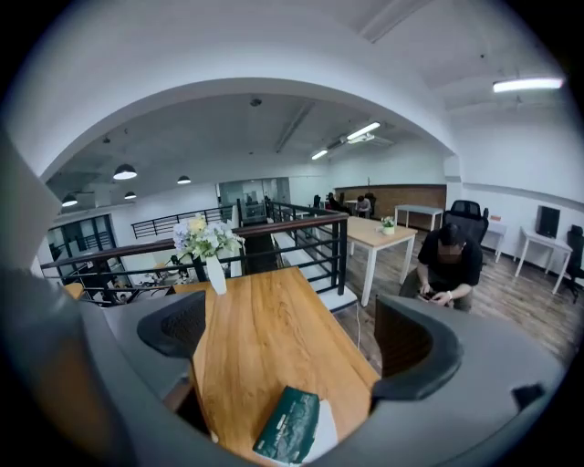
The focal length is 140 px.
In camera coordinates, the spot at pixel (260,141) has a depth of 4.8 metres.
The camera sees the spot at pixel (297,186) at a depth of 6.1 metres.
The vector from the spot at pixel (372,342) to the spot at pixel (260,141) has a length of 6.2 metres.
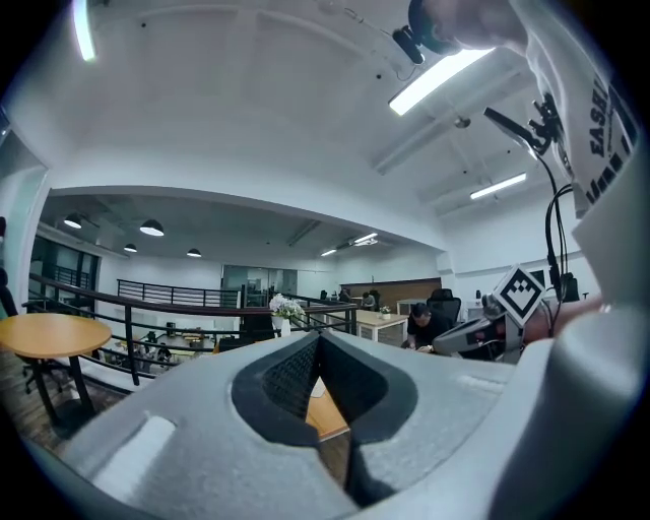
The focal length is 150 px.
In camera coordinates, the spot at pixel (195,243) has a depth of 5.2 metres.
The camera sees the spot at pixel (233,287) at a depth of 6.0 metres.
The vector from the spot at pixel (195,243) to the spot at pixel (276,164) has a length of 5.7 metres.
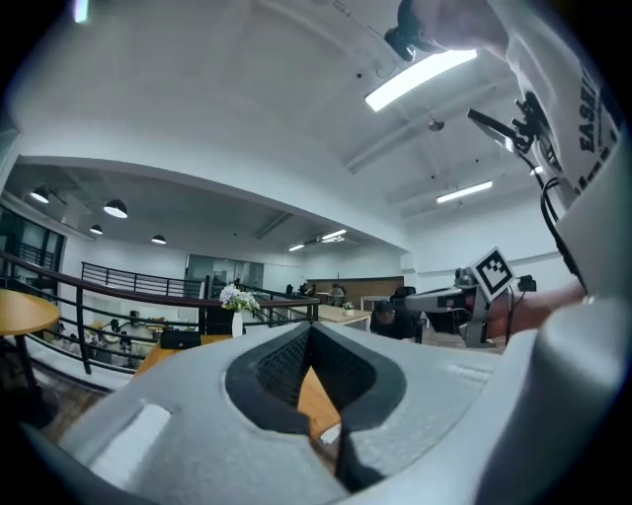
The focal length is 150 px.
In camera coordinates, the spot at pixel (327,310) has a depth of 2.5 metres.
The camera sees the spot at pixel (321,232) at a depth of 6.4 metres.
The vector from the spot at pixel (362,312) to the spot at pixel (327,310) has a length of 0.6 metres.
